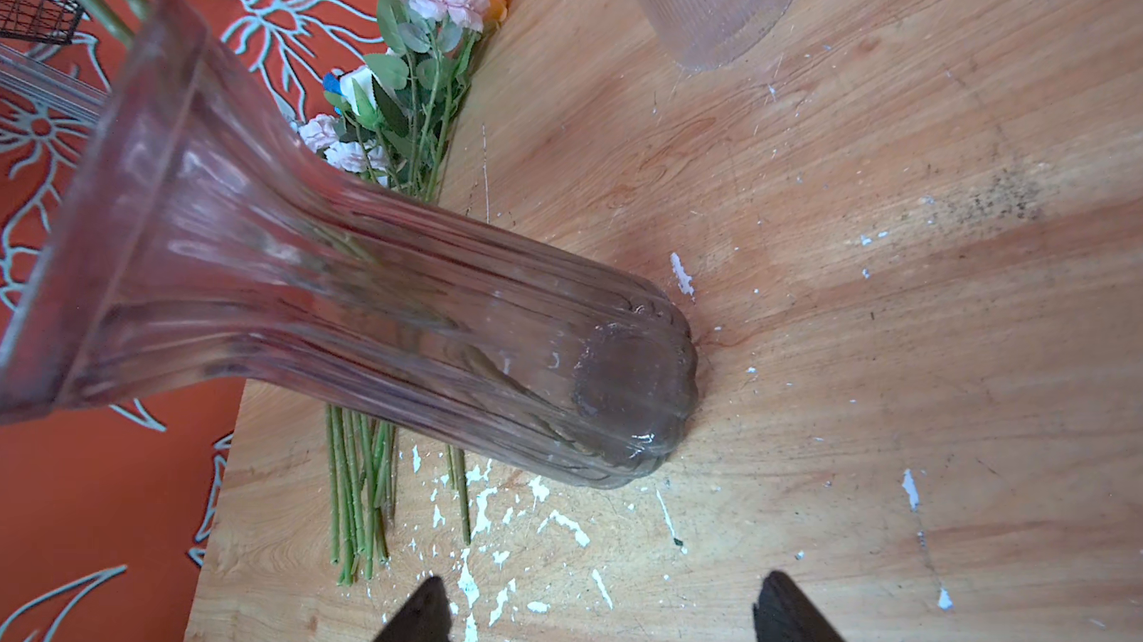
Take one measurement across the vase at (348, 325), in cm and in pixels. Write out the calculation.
Actual size ≈ 19.9 cm
Opposite edges: (64, 201), (660, 463)
Size in pixels = √((660 - 64)² + (463 - 201)²) = 651 px
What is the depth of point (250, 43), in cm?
62.2
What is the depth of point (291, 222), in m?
0.112
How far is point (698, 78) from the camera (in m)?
0.297
